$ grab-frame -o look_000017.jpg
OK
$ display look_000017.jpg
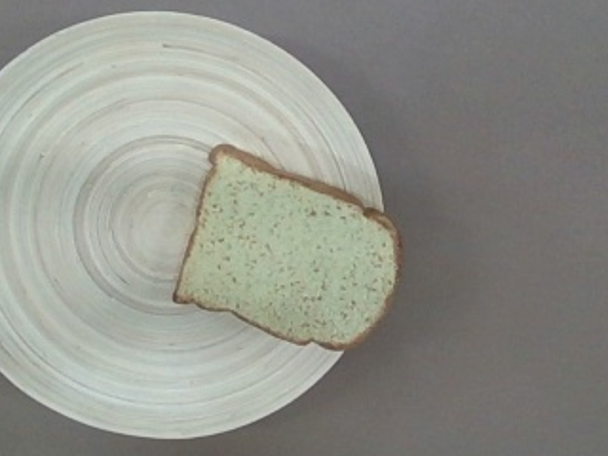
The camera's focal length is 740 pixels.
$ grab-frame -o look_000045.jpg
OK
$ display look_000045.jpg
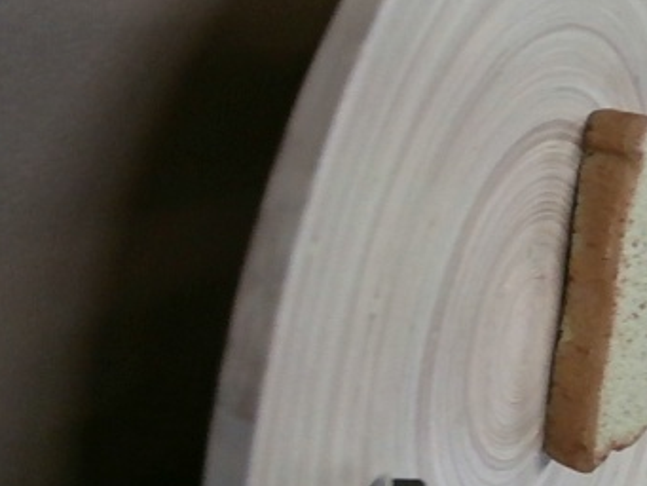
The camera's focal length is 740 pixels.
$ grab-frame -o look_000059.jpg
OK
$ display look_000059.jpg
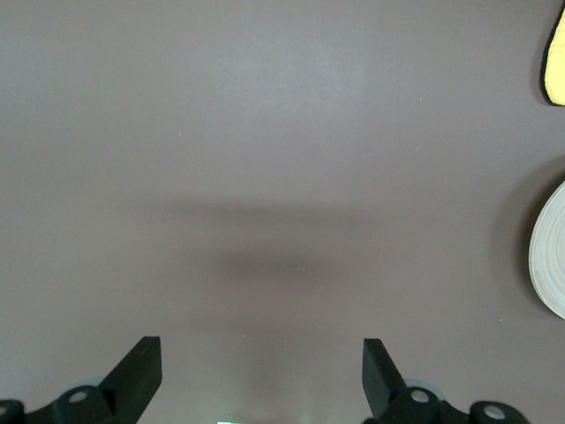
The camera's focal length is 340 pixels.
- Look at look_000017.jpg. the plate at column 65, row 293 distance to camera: 51.9 cm
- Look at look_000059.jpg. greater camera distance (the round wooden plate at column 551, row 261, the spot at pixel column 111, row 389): the round wooden plate at column 551, row 261
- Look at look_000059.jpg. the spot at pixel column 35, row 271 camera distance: 57.7 cm
